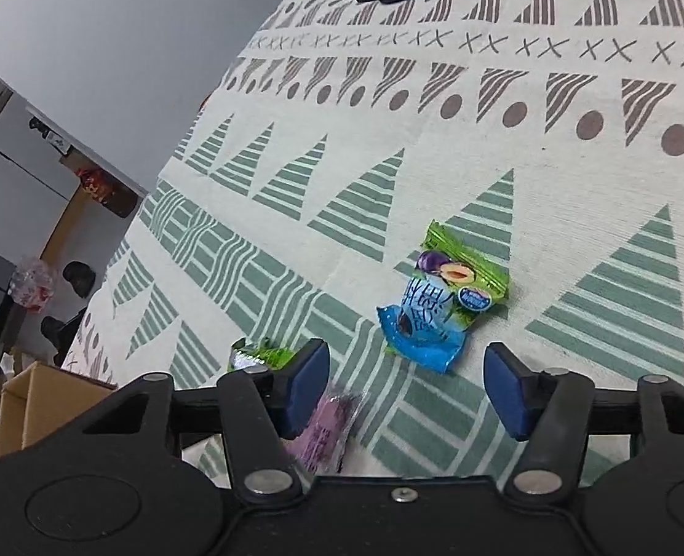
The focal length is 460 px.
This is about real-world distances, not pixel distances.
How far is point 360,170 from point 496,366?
206mm

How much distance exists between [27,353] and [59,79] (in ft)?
4.15

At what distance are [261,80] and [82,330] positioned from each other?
0.36 meters

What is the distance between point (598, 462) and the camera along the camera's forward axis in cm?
13.6

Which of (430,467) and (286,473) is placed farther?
(430,467)

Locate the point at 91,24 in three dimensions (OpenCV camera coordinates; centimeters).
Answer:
(-78.9, -72.8, 108.0)

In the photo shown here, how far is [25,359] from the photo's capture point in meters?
1.67

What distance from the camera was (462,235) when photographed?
0.22 meters

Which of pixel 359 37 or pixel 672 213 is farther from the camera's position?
pixel 359 37

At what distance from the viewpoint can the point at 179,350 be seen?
0.35 m

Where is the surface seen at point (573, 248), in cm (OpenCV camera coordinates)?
(9.9, -1.1, 18.0)

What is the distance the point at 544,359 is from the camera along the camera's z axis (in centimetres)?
17.0

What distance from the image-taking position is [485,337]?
0.628ft

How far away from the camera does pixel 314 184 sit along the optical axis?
31.9cm

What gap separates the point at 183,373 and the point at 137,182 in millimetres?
1248

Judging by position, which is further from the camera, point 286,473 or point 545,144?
point 545,144

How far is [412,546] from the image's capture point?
4.8 centimetres

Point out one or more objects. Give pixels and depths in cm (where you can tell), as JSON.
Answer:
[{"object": "purple packet", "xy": [327, 428], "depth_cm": 20.6}, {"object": "green packet", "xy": [259, 357]}]
